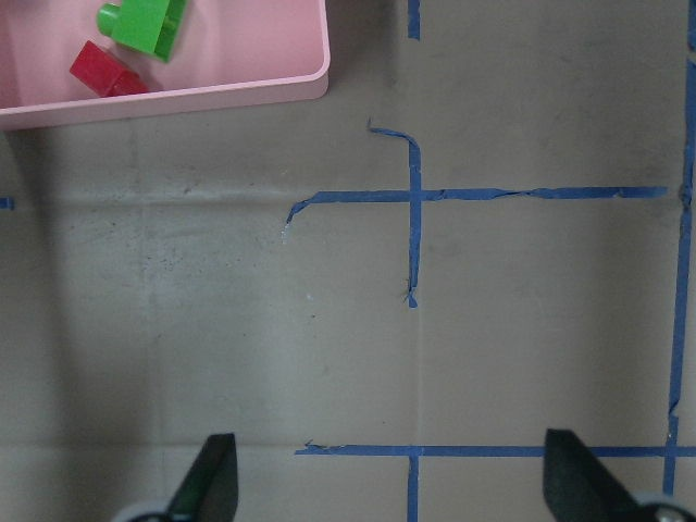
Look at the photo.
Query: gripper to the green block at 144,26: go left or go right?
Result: From what I can see, left.
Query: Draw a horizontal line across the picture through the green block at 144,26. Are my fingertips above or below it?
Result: The fingertips appear below the green block at 144,26 in the picture.
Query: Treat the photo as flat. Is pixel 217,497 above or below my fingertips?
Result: Pixel 217,497 appears below the fingertips in the photo.
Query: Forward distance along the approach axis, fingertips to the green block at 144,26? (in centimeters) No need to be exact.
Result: 28 cm.
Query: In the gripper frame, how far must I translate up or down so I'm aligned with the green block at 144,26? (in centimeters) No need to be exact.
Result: The gripper should go 22 cm up.
